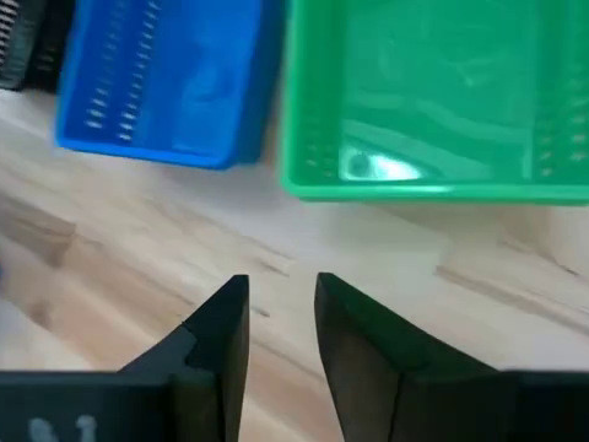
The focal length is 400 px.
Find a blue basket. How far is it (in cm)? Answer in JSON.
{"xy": [171, 71], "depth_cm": 27.7}
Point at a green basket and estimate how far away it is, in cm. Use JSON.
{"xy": [459, 100], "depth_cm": 20.6}
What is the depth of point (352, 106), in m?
0.227
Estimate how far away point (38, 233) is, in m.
0.313
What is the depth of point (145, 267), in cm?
27.0
